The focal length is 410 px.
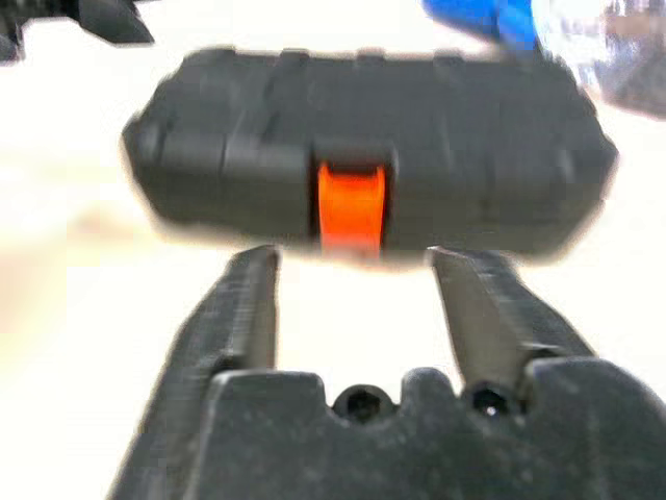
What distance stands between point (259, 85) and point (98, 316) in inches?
5.57

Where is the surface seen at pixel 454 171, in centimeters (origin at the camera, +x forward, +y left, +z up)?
(17.3, -5.3, 3.3)

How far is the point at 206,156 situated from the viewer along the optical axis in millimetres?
183

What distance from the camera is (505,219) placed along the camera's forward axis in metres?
0.178

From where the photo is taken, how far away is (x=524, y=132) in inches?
7.34

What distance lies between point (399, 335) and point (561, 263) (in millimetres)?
92

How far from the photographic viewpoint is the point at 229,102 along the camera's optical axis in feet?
0.686

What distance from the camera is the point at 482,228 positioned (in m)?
0.182

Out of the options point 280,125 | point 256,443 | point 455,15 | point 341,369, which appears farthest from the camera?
point 455,15

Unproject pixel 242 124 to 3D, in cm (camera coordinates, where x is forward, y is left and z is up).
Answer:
(19.3, 4.0, 5.9)

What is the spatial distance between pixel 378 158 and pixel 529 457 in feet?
0.471

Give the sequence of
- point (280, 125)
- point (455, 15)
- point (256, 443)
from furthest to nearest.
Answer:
point (455, 15)
point (280, 125)
point (256, 443)

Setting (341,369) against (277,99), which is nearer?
(341,369)

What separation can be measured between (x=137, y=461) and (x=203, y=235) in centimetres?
17.0

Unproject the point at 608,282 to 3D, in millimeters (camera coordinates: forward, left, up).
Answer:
(189, -130, -16)

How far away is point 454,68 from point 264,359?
22.5 centimetres

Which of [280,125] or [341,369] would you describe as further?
[280,125]

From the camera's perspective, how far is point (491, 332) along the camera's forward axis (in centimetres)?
7.2

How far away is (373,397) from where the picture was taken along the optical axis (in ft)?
0.198

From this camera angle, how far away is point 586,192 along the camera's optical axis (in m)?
0.172

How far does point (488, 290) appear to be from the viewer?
0.243ft

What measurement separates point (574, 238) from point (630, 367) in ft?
0.201

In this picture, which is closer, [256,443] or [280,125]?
[256,443]
